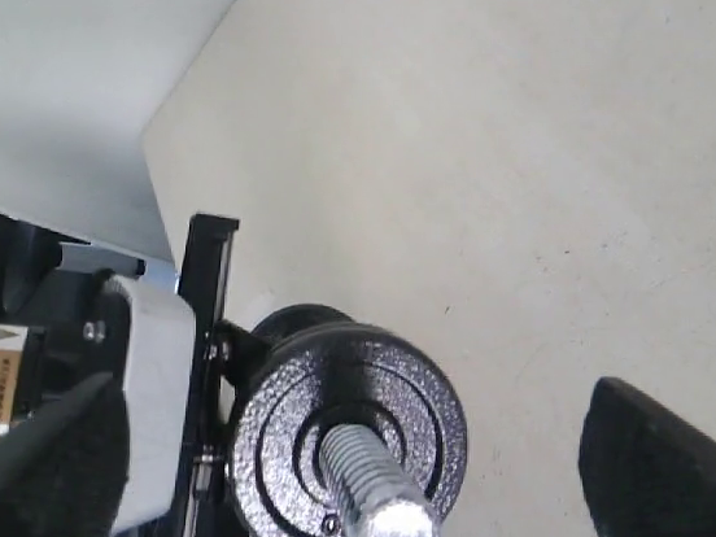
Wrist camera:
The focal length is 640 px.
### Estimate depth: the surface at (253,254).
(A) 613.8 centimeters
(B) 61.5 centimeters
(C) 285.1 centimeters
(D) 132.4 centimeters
B

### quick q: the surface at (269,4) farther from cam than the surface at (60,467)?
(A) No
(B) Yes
B

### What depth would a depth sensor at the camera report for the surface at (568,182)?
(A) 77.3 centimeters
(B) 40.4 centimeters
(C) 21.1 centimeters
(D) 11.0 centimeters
B

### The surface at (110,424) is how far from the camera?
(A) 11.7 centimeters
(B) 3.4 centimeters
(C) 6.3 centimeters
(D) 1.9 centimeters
A

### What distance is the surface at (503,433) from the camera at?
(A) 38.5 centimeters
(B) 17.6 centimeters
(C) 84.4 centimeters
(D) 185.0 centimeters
A

